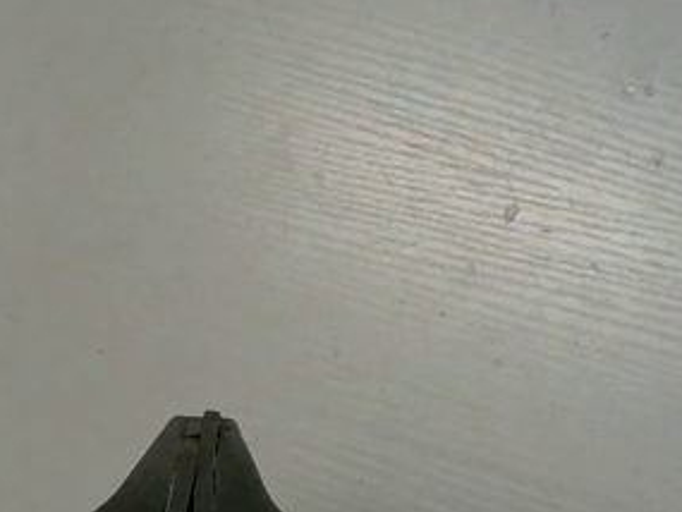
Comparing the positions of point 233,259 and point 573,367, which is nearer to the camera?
point 573,367

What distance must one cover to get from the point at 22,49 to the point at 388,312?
17.4cm

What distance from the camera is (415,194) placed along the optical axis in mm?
320

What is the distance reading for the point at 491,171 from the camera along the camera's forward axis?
316mm

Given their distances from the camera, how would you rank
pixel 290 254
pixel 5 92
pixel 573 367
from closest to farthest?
pixel 573 367 → pixel 290 254 → pixel 5 92

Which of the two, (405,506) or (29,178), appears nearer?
(405,506)

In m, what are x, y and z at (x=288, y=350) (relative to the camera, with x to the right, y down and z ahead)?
(-0.018, 0.033, 0.321)

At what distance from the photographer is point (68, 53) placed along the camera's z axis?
35.3cm

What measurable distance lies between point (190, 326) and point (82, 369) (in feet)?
0.147

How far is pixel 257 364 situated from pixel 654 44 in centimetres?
16.4

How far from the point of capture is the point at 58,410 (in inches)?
13.17

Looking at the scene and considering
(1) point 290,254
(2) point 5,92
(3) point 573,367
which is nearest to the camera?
(3) point 573,367

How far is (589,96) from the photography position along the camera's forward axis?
0.313m

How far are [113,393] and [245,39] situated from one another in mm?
135

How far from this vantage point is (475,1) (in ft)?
1.066

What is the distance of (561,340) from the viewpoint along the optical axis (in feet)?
0.998

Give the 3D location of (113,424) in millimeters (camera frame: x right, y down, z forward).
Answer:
(-82, 61, 330)

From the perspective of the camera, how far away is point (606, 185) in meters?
0.308

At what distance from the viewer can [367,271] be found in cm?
31.9

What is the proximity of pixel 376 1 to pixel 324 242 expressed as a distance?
0.278 feet

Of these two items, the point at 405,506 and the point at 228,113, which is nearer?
the point at 405,506

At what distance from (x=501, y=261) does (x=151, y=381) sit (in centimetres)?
12.7

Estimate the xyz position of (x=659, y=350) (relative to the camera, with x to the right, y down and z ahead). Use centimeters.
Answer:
(9.7, 3.0, 29.8)
